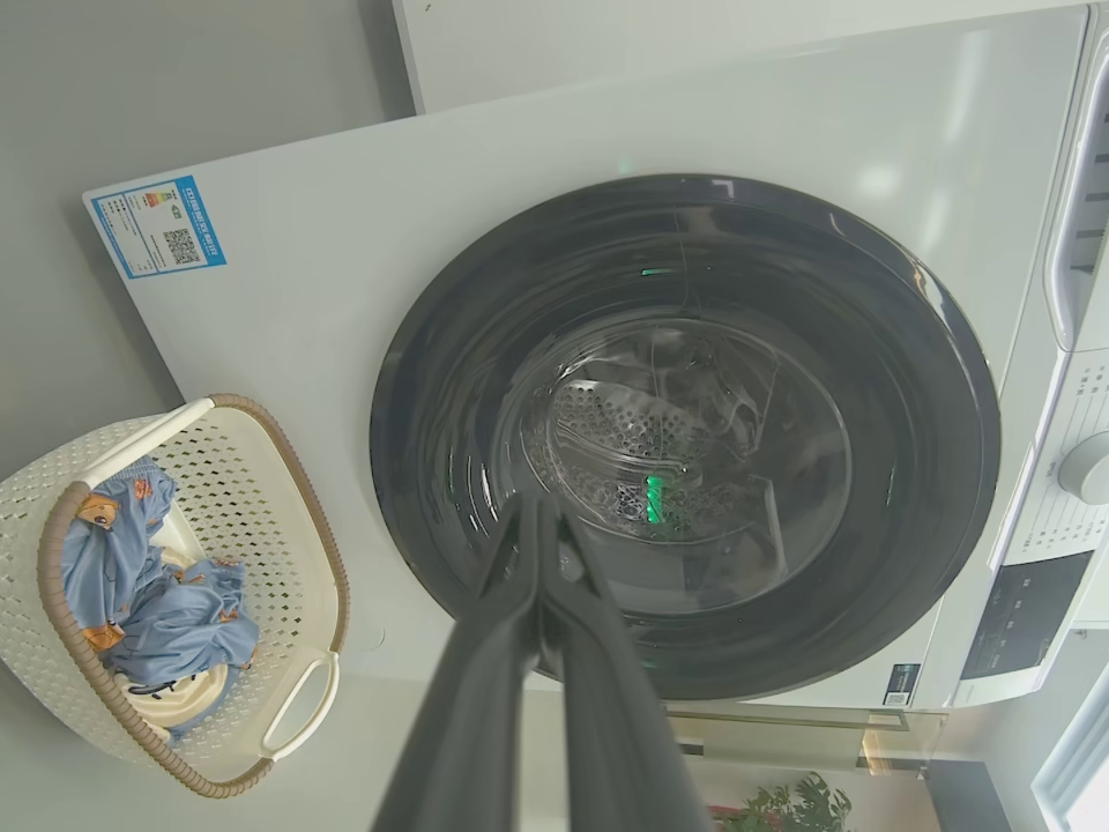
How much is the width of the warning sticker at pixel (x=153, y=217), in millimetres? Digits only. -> 67
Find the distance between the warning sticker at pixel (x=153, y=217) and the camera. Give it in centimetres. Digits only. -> 45.2
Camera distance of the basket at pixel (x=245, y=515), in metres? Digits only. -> 0.562
